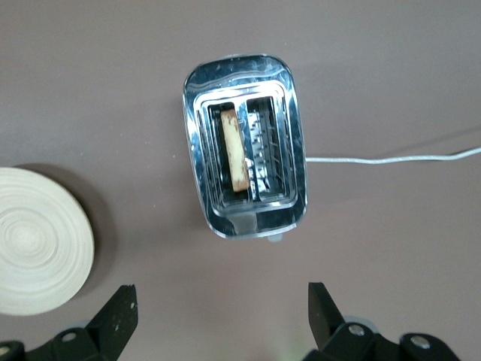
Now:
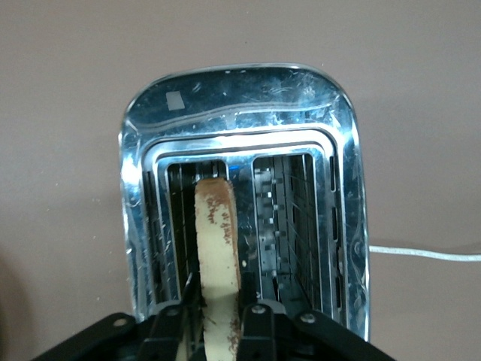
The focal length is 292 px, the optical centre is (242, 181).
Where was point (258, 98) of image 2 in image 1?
[246, 70]
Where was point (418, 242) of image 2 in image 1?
[352, 154]
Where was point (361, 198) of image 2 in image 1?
[296, 114]
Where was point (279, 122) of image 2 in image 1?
[257, 81]
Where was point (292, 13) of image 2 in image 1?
[264, 10]
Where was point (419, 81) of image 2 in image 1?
[347, 50]
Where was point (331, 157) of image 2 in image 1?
[282, 97]
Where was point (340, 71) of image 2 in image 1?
[297, 47]
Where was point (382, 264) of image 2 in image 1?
[330, 169]
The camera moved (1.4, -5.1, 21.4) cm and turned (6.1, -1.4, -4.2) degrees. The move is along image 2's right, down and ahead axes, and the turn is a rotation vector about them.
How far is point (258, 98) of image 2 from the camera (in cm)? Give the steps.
Same point in image 1: (246, 70)
Lens distortion: small
With the camera's turn undone = (246, 70) rotated by (-6.1, 1.4, 4.2) degrees = (260, 105)
Parallax in y = 105 - 98 = 7 px, too small to triangulate
Depth by eye ≈ 16.9 cm
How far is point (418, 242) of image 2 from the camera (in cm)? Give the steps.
Same point in image 1: (352, 154)
Lens distortion: small
With the camera's turn undone = (352, 154) rotated by (-6.1, 1.4, 4.2) degrees = (360, 193)
Parallax in x = 360 - 418 = -58 px
Pixels from centre = 360 - 242 = 118 px
Depth = (focal length · move right - pixels from centre · move ahead) / parallax = (292 · 1.4 - 118 · 21.4) / (-58) = (408.8 - 2525.2) / (-58) = -2116.4 / (-58) = 36.5 cm
